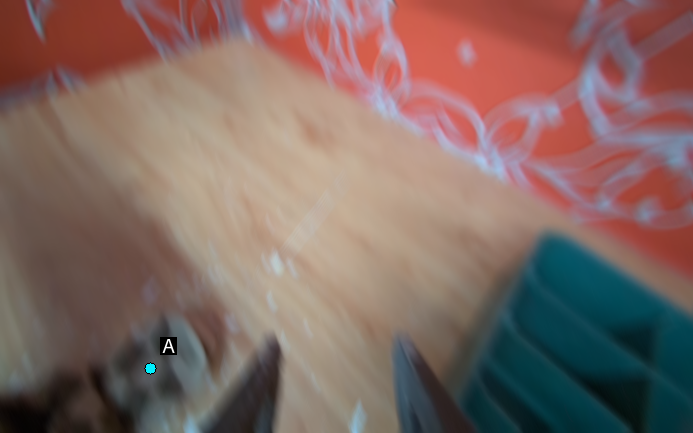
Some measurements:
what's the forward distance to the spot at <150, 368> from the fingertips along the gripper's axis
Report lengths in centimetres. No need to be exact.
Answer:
8 centimeters
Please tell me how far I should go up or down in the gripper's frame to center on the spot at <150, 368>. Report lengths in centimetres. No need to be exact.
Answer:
13 centimeters down
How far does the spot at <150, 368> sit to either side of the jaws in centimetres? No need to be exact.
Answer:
17 centimeters to the left
